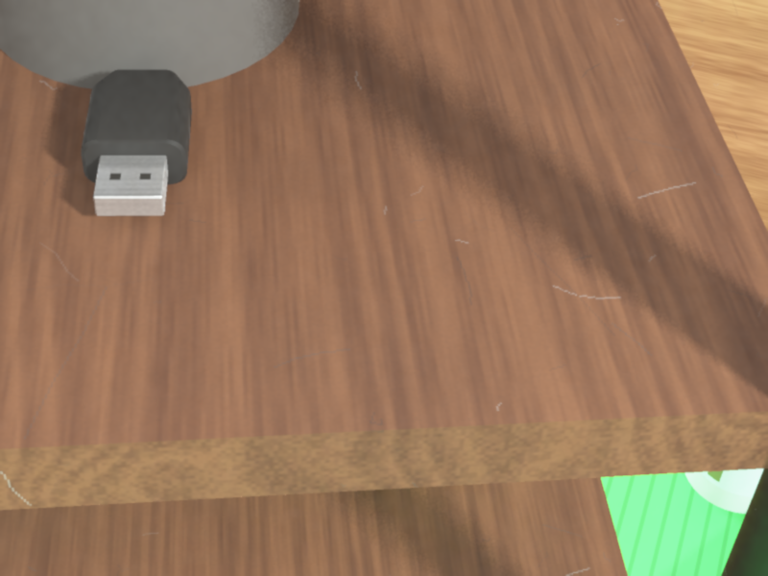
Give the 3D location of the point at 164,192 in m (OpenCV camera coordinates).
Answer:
(-0.039, -0.017, 0.229)

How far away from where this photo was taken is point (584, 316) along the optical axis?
8.59 inches

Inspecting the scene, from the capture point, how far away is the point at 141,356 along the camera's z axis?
20.7 cm

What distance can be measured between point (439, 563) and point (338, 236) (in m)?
0.14

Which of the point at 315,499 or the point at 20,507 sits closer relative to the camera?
the point at 20,507

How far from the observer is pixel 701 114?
0.860 feet

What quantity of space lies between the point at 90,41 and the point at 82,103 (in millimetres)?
13

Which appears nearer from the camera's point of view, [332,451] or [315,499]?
[332,451]

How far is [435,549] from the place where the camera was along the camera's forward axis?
339mm

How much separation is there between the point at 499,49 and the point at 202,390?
4.48 inches

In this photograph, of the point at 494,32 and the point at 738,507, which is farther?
the point at 738,507

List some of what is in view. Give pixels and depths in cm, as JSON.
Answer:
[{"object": "USB stick", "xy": [136, 140], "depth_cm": 23.1}]

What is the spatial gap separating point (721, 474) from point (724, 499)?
1.8cm

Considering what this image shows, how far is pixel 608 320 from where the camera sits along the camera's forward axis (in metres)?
0.22

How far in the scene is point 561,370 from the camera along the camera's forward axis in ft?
0.69

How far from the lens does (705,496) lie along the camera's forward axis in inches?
27.52

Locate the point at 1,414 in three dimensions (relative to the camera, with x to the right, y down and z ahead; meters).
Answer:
(-0.059, 0.019, 0.197)

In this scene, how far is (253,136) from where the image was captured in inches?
9.85
